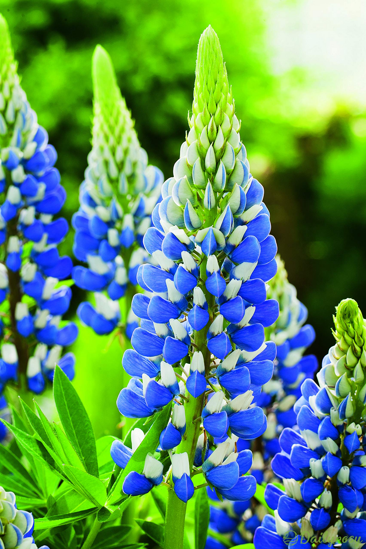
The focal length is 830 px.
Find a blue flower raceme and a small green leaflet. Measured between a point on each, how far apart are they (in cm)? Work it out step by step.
Blue flower raceme: at (205, 307), depth ≈ 37.5 cm
Small green leaflet: at (141, 453), depth ≈ 37.1 cm
Difference in the image plane ≈ 7.1 cm
Depth difference = 37.5 - 37.1 = 0.4 cm
Distance = √(difference in the image plane² + depth difference²) = √(7.1² + 0.4²) = 7.1 cm
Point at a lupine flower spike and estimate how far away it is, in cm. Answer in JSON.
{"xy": [112, 206], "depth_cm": 58.9}
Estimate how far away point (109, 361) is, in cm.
61.5
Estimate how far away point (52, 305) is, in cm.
57.5
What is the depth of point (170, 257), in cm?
37.9
